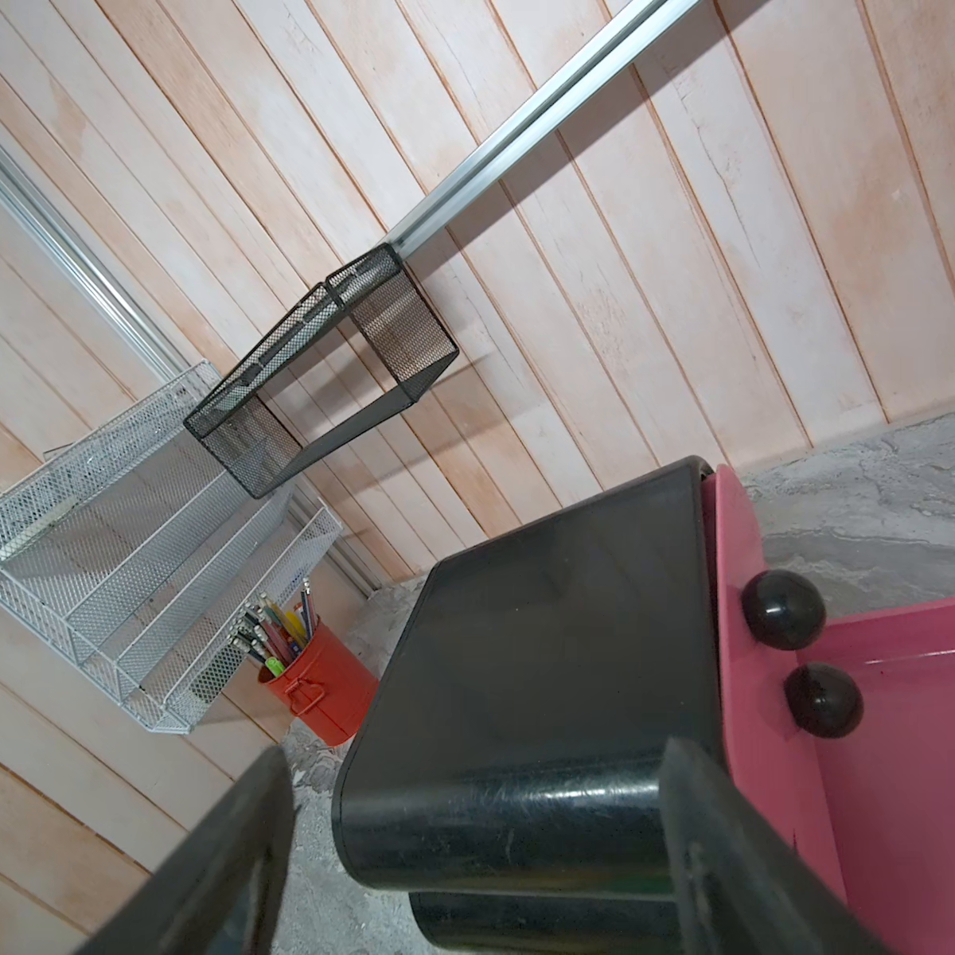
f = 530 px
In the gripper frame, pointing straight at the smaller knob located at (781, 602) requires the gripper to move down.
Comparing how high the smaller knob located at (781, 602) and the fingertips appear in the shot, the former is higher.
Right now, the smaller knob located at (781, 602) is 17 cm from the gripper tips.
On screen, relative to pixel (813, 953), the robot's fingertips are higher.
